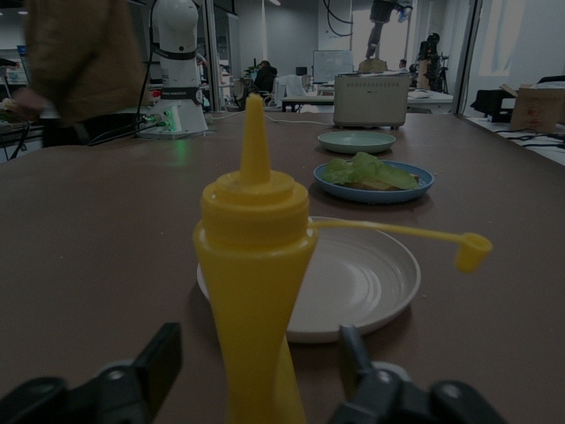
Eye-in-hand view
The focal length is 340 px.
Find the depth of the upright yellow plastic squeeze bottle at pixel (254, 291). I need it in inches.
around 4.4 inches
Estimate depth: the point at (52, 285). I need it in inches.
around 12.7 inches
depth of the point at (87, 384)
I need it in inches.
around 4.4 inches
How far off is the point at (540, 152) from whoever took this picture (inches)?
around 33.1 inches
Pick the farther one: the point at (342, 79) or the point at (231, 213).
the point at (342, 79)
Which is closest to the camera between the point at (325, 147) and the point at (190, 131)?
the point at (325, 147)
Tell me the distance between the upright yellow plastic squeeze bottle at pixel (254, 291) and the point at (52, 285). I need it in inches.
around 11.8 inches
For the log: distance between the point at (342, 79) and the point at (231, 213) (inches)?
around 45.9 inches
